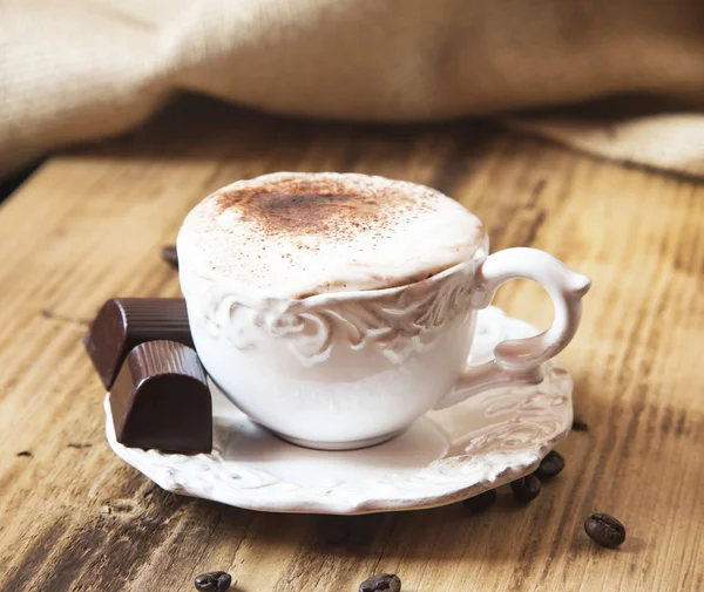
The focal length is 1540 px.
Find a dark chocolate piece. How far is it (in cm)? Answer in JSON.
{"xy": [163, 400], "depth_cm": 42.7}
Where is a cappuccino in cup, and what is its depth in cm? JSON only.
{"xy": [353, 303], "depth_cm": 40.4}
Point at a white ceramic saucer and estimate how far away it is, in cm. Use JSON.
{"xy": [379, 469], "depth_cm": 43.4}
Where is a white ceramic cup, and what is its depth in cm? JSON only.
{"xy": [371, 347], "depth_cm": 41.4}
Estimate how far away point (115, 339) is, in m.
0.456
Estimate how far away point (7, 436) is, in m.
0.472
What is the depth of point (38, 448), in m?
0.466
